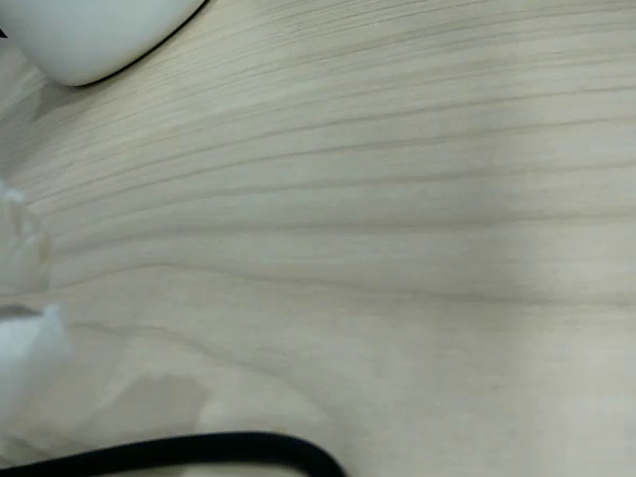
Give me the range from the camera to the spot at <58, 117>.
I'd estimate 18.9 cm.
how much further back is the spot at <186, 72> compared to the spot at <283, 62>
The spot at <186, 72> sits 2.2 cm further back.
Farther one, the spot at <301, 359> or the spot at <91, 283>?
The farther one is the spot at <91, 283>.
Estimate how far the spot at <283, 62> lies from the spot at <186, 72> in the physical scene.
They're about 3.4 cm apart.
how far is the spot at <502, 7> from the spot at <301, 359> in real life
That's roughly 7.7 cm.
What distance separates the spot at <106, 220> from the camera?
The spot at <106, 220> sits about 13.2 cm away.
